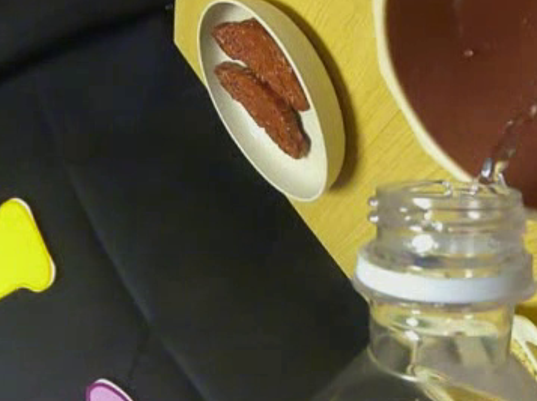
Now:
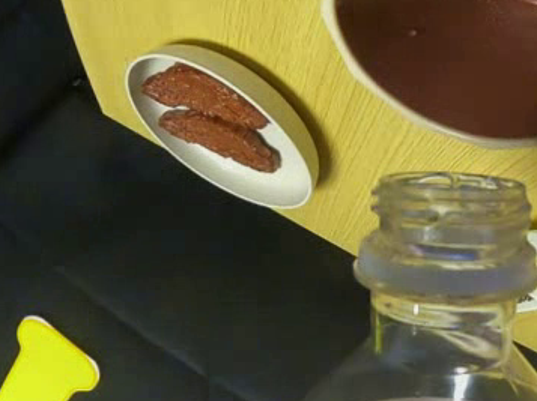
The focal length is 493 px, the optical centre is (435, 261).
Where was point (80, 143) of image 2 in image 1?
[140, 60]
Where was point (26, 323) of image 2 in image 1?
[11, 203]
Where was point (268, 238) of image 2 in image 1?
[271, 223]
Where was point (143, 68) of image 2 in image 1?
[221, 10]
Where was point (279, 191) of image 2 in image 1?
[295, 179]
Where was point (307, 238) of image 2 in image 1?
[307, 236]
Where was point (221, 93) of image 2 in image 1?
[278, 62]
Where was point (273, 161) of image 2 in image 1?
[300, 147]
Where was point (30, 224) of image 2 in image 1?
[62, 119]
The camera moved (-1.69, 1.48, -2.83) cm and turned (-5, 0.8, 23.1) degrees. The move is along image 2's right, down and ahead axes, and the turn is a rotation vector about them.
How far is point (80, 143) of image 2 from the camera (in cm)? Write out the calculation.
Match in image 1: (140, 60)
Lens distortion: too large to triangulate
Depth by eye ≈ 63.6 cm
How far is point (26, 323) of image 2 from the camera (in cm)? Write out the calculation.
Match in image 1: (11, 203)
Lens distortion: too large to triangulate
Depth by eye ≈ 52.4 cm
